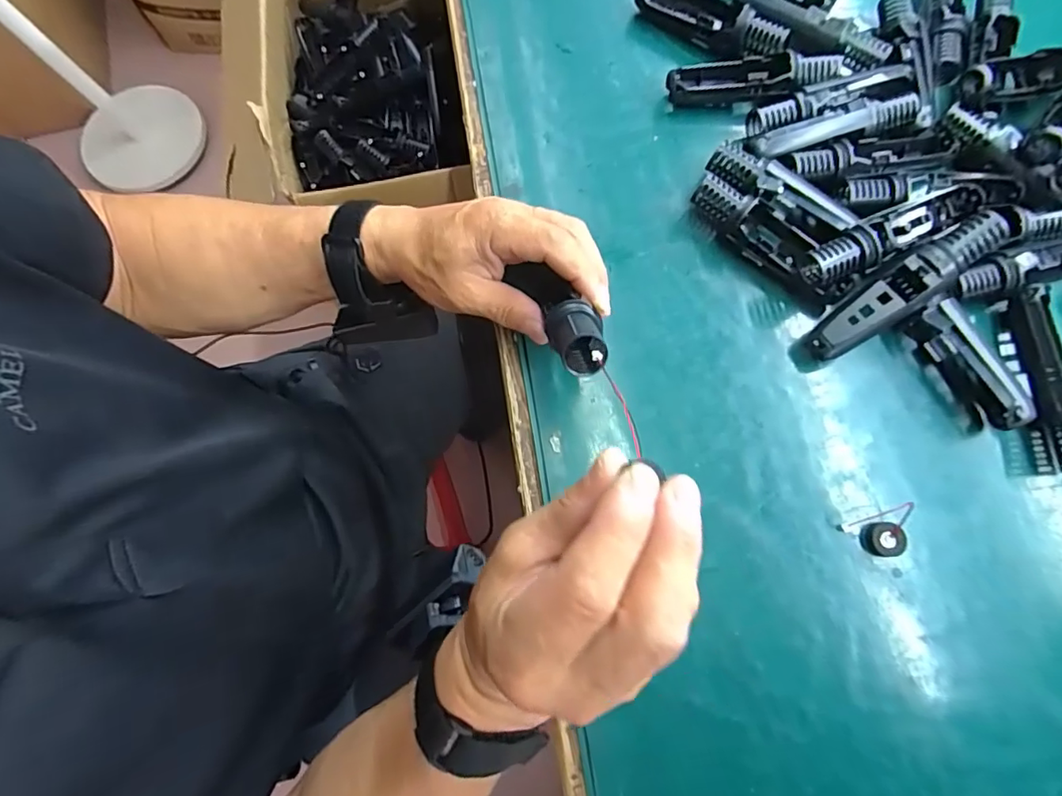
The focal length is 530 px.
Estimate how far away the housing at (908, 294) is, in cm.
33.5
